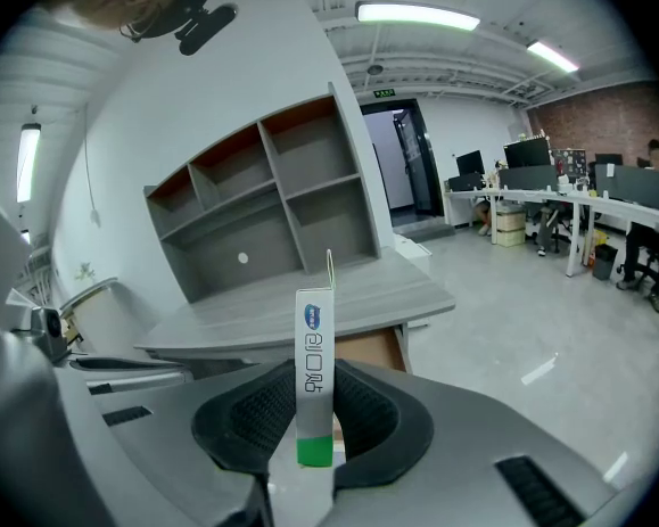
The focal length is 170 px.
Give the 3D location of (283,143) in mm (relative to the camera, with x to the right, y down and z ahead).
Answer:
(-159, -432, 539)

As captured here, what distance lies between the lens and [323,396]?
8.5cm

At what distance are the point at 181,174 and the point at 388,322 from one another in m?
0.840

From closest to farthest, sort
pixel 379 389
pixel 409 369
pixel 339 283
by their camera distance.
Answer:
1. pixel 379 389
2. pixel 409 369
3. pixel 339 283

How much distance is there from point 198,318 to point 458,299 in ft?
5.104

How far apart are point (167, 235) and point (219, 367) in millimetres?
665

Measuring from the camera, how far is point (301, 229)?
0.608 meters

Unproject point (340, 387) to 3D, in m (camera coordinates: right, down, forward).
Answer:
(0.007, 0.072, 0.086)

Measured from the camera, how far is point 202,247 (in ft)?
2.229

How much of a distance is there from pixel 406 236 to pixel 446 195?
1.004 metres

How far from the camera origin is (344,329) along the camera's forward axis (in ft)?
0.884

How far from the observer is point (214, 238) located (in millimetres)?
665

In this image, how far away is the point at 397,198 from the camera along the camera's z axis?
312.0cm

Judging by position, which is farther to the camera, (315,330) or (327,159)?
(327,159)

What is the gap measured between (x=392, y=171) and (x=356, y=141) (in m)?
2.941

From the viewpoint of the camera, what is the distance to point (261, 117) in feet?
1.373

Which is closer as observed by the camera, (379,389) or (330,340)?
(379,389)

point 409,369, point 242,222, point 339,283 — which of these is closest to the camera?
point 409,369

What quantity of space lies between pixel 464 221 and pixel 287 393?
11.573 ft

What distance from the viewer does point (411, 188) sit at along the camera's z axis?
2.998m

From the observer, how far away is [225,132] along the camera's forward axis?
1.726ft

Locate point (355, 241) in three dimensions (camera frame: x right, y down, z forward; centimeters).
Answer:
(9.8, -8.1, 63.9)
